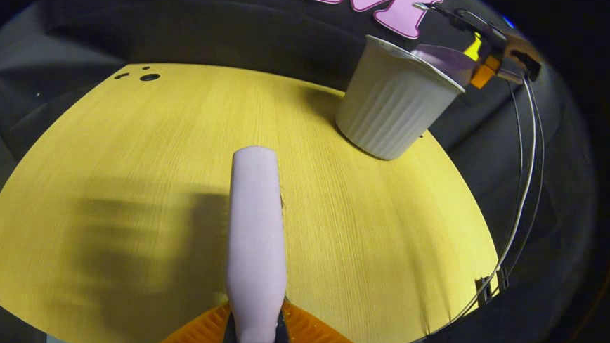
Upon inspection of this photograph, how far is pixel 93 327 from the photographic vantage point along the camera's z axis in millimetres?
89

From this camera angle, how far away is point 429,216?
384mm

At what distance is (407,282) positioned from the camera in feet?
0.875

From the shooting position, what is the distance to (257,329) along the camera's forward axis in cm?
8.4

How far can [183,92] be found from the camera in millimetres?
392

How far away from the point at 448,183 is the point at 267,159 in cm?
54.5

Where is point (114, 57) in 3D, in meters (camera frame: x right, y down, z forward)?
(-0.478, -0.397, 0.373)

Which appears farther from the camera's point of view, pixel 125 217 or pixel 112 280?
pixel 125 217

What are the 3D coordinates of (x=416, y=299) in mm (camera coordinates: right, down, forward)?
(178, 197, 251)

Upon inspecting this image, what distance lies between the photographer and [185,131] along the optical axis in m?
0.316

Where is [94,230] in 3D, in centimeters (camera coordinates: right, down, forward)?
(-23.3, 6.7, 16.1)

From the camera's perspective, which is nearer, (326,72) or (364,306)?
(364,306)

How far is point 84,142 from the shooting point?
228 millimetres

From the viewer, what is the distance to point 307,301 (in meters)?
0.205

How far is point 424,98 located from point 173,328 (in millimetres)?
478

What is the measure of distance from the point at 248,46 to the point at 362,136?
36.7cm

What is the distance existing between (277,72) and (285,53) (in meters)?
0.077

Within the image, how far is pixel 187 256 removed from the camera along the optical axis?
0.191 m

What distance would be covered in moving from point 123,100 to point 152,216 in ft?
1.043

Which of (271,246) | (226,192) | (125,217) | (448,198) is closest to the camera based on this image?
(271,246)

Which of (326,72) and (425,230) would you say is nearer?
(425,230)

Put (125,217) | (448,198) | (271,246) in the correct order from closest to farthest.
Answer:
(271,246), (125,217), (448,198)

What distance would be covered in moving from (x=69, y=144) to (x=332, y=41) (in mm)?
602
